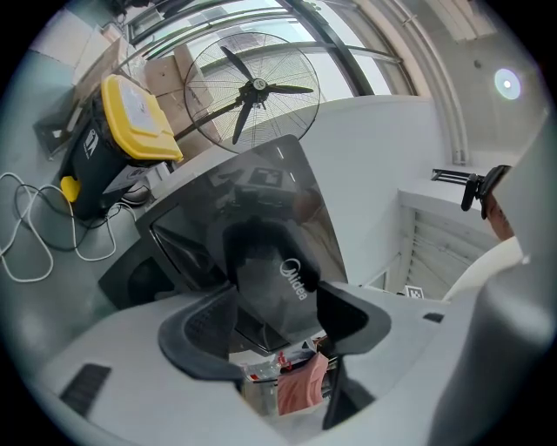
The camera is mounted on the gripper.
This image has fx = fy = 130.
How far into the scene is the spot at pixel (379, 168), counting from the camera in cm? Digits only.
116.8
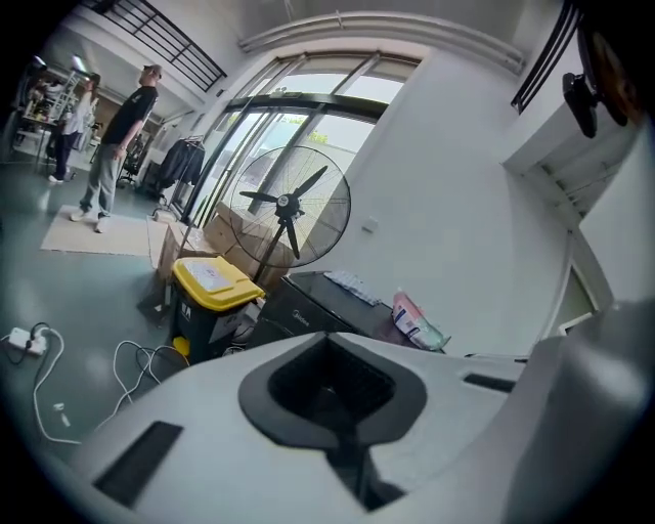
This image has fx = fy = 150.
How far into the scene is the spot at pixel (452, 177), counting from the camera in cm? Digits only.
90.3
